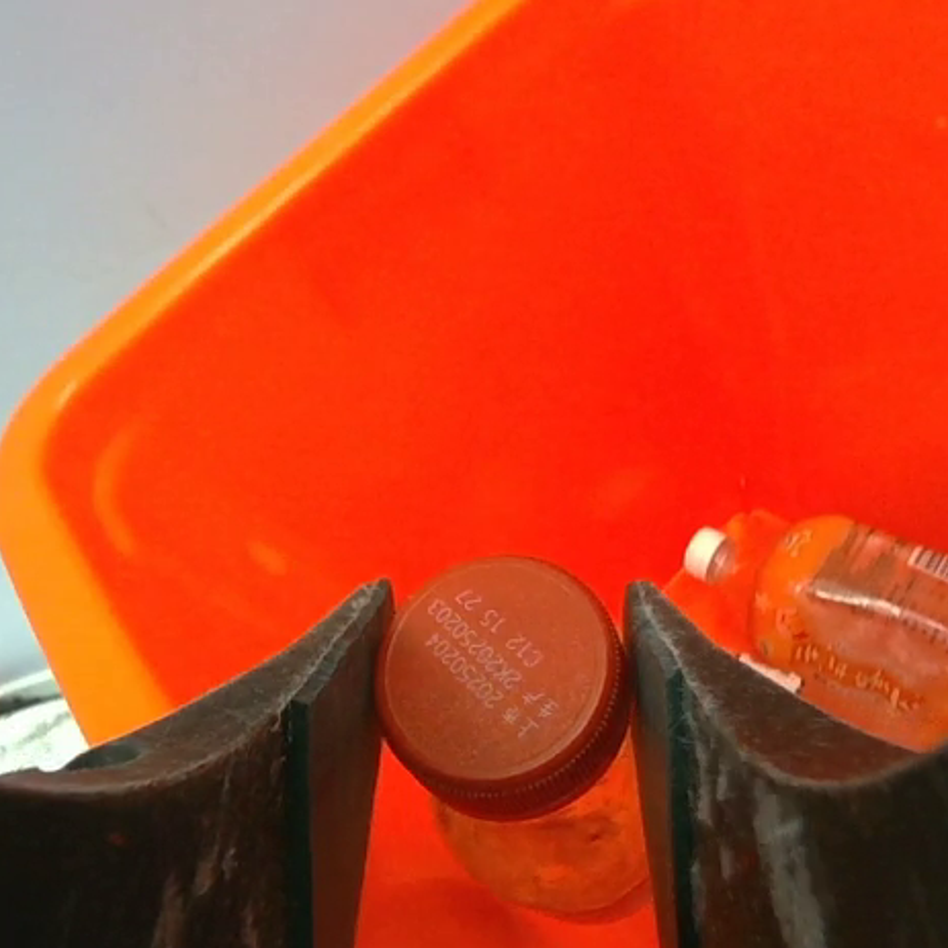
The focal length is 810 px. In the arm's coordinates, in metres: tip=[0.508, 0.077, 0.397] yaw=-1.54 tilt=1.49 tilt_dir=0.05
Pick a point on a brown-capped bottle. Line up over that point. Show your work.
Brown-capped bottle: pixel (502, 682)
Where the gripper would land: (513, 602)
Gap right in the image ≈ 0.006 m
Gap up in the image ≈ -0.024 m
Image right, in the arm's axes = (cos(yaw), sin(yaw)) = (cos(-1.54), sin(-1.54)) = (0.031, -1.000)
Image up, in the arm's axes = (-sin(yaw), cos(yaw)) = (1.000, 0.031)
Move = gap right * image right + gap up * image up = 0.006 * (0.031, -1.000) + (-0.024) * (1.000, 0.031) = (-0.024, -0.007) m
Target = tip + move = (0.508, 0.077) + (-0.024, -0.007) = (0.484, 0.070) m
Distance to move = sqrt((-0.024)^2 + (-0.007)^2) = 0.025 m
Lined up already (within 0.02 m)? 0.025 >= 0.02, so no
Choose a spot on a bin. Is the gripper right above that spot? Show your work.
Bin: pixel (805, 269)
Where the gripper would land: (513, 602)
Gap right in the image ≈ 0.083 m
Gap up in the image ≈ 0.200 m
Image right, in the arm's axes = (cos(yaw), sin(yaw)) = (cos(-1.54), sin(-1.54)) = (0.031, -1.000)
Image up, in the arm's axes = (-sin(yaw), cos(yaw)) = (1.000, 0.031)
Move = gap right * image right + gap up * image up = 0.083 * (0.031, -1.000) + 0.200 * (1.000, 0.031) = (0.203, -0.077) m
Target = tip + move = (0.508, 0.077) + (0.203, -0.077) = (0.711, 0.000) m
Distance to move = sqrt(0.203^2 + (-0.077)^2) = 0.217 m
Lined up (within 0.02 m)? 0.217 >= 0.02, so no
